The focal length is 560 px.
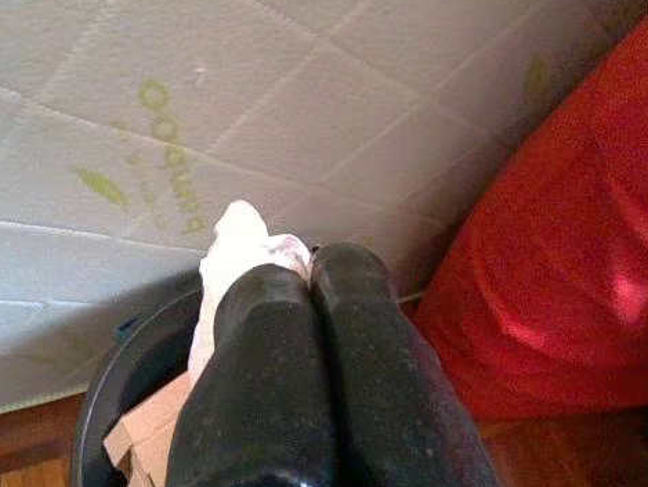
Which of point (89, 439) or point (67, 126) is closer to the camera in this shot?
point (67, 126)

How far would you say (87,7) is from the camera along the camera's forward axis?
229 millimetres

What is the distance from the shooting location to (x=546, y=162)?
1.185 ft

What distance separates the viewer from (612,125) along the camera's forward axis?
30.8cm

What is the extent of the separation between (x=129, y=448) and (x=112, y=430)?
0.02 m

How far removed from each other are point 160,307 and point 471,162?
0.985 feet

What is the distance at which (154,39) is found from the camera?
257mm

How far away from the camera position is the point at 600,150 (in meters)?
0.32

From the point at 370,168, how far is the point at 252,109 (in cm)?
14.6

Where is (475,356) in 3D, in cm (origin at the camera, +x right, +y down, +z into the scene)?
(15.1, 11.3, 56.7)

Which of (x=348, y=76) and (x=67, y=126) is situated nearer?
(x=67, y=126)

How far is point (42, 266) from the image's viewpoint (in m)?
0.40

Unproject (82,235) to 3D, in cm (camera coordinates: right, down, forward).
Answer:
(-17.2, -0.5, 38.4)

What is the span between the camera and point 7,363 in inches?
21.84

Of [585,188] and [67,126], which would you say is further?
[585,188]

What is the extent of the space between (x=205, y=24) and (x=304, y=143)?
135mm

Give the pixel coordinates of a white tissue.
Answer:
(238, 238)

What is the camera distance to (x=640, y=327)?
43.1 cm
